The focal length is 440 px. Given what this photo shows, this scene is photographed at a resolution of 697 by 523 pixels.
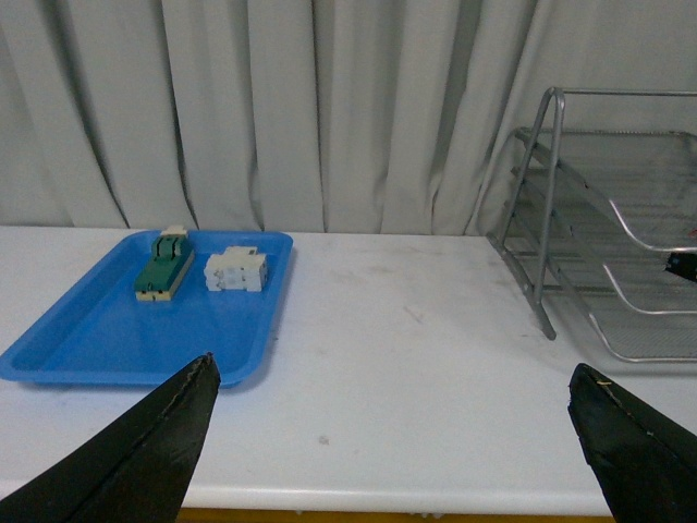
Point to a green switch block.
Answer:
(164, 267)

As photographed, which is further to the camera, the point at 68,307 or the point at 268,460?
the point at 68,307

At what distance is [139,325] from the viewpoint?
533mm

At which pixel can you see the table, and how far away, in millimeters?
(414, 361), 484 millimeters

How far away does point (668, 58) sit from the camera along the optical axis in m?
0.591

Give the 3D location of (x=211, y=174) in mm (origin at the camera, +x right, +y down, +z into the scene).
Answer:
(-216, -148, 689)

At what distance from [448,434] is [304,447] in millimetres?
132

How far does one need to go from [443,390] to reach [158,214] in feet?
1.819

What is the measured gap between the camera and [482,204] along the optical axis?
71.2 centimetres

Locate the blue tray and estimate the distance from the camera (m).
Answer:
[110,339], 0.509 m

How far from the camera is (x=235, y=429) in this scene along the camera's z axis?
0.400 metres

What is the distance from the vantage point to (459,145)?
2.134 feet

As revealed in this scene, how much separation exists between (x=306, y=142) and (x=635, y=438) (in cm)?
62.8

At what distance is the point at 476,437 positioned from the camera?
1.303 feet

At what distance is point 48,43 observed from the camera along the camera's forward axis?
58.1 cm

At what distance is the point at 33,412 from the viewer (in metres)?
0.417

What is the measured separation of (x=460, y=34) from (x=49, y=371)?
0.624 m

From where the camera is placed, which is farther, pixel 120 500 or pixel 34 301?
pixel 34 301

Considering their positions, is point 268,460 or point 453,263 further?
point 453,263

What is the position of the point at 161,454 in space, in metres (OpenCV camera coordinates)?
(-0.033, 0.033, 0.076)

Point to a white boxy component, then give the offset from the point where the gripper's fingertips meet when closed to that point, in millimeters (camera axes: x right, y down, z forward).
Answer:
(236,269), offset (-159, -19, 487)
